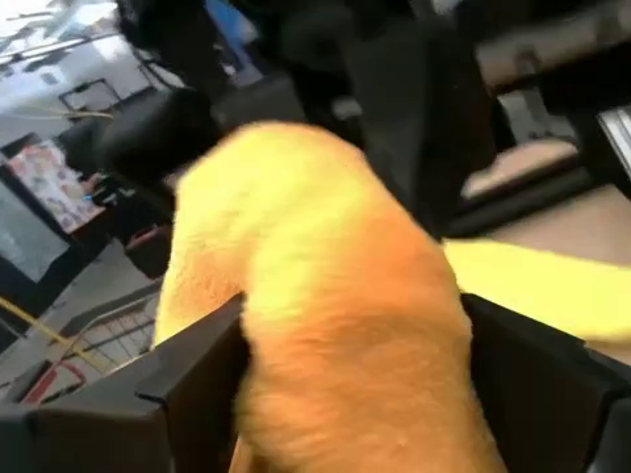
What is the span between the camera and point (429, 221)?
11.3 centimetres

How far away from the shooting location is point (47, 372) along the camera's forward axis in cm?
268.1

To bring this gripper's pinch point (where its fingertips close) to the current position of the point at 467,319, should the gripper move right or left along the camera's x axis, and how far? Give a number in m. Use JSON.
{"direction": "right", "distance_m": 0.021}

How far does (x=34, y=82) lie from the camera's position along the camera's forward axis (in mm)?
4611

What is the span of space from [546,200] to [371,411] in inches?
17.68

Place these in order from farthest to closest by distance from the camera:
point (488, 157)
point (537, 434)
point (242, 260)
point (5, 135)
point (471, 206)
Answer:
1. point (5, 135)
2. point (471, 206)
3. point (488, 157)
4. point (242, 260)
5. point (537, 434)

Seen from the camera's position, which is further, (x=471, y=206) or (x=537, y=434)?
(x=471, y=206)

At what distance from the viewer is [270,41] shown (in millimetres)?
137

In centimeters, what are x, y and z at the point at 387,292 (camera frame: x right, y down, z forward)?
(1.5, 1.1, 8.6)

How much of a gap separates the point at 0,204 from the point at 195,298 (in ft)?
19.56

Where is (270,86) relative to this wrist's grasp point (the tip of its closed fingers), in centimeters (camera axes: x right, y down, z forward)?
(-2.8, -6.9, 2.9)

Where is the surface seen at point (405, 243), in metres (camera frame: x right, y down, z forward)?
(0.020, 0.002, 0.092)

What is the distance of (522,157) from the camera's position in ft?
1.71

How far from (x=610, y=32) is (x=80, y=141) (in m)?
4.66

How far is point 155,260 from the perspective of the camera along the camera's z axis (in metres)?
3.91

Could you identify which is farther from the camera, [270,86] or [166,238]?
[166,238]

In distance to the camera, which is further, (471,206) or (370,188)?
(471,206)

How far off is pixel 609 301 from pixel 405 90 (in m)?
0.30

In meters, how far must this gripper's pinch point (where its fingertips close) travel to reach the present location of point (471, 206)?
0.44

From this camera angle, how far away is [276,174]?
10.3 centimetres

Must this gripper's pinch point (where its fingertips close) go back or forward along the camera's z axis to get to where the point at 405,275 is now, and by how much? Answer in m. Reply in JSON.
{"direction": "back", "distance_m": 0.021}

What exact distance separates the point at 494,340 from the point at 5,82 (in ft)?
18.94

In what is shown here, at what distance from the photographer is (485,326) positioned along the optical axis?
93 mm

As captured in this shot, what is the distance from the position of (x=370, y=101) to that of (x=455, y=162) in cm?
3.1

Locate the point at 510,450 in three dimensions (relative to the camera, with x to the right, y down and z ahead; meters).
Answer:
(0.040, 0.044, 0.085)

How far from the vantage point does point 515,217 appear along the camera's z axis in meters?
0.47

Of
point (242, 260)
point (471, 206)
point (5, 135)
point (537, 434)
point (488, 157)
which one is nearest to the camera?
point (537, 434)
